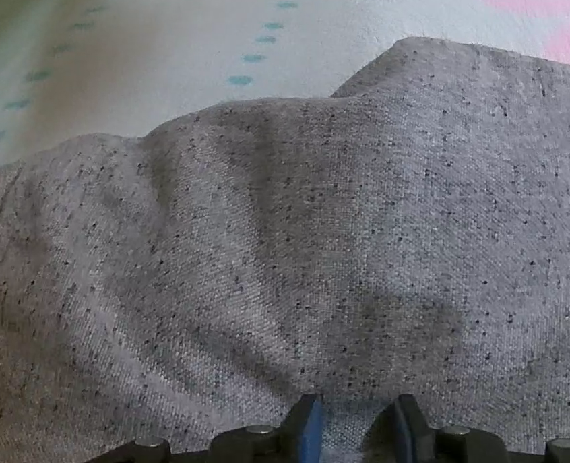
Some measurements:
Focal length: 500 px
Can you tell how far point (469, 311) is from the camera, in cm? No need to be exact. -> It's roughly 14 centimeters from the lens.
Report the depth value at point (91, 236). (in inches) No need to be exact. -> Approximately 7 inches.
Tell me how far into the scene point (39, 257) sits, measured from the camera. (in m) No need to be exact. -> Close to 0.17 meters.
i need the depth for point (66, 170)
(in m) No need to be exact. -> 0.19 meters from the camera.
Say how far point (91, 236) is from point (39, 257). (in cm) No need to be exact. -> Close to 2 centimeters.
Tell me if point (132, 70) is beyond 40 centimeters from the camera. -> no
